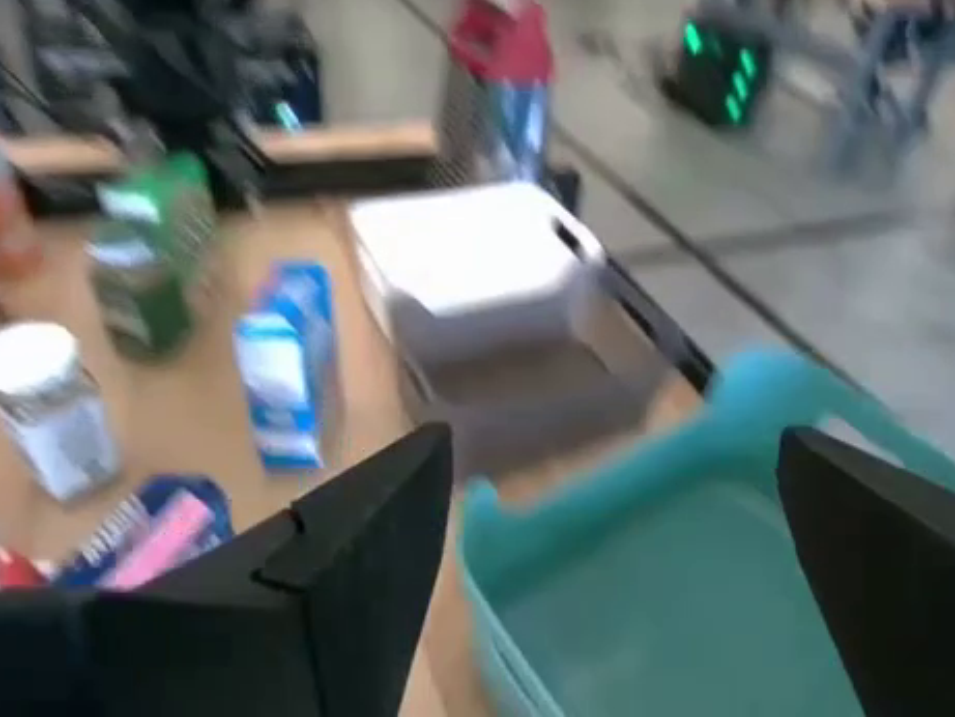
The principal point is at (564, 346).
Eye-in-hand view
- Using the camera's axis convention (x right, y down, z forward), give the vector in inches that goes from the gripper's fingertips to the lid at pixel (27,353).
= (-11.9, -0.5, 10.0)
